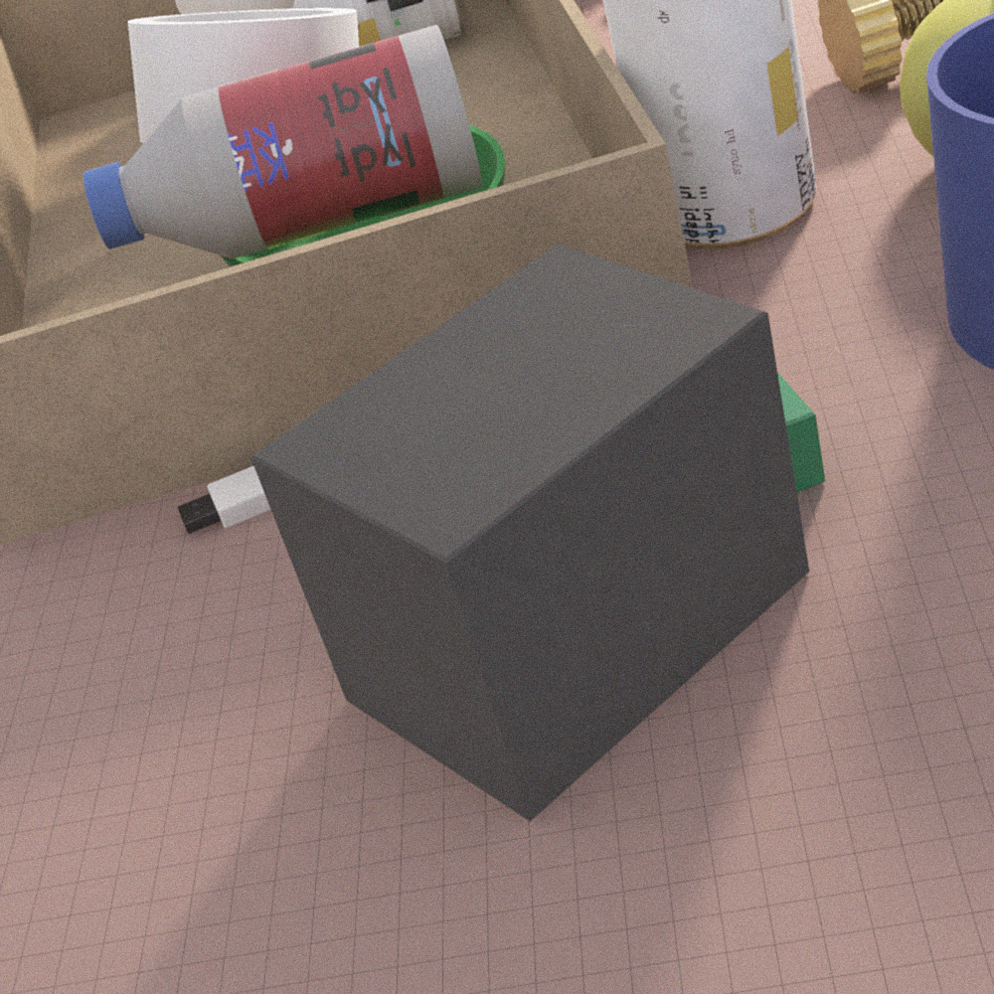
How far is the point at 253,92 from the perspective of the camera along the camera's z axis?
62.9 centimetres

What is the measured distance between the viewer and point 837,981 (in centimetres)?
39.4

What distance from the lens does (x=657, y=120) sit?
0.628 meters

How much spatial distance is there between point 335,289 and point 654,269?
109mm

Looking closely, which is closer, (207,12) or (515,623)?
(515,623)

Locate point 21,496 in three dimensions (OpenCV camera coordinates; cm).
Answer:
(-16.5, 0.0, 60.2)

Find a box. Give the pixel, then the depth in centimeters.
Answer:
(544, 518), 41.6 centimeters

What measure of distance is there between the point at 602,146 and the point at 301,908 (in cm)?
35.6

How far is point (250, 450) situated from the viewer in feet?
1.994

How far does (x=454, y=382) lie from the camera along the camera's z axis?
1.497 ft

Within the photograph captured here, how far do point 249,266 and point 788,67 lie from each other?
208 millimetres

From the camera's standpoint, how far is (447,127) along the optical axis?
2.050 ft

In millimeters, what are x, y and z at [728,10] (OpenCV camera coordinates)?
(79, -167, 596)

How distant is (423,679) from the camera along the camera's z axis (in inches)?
17.71

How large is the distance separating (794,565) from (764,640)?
0.025 m

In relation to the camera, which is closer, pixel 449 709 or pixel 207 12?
pixel 449 709

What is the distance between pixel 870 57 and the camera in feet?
2.306
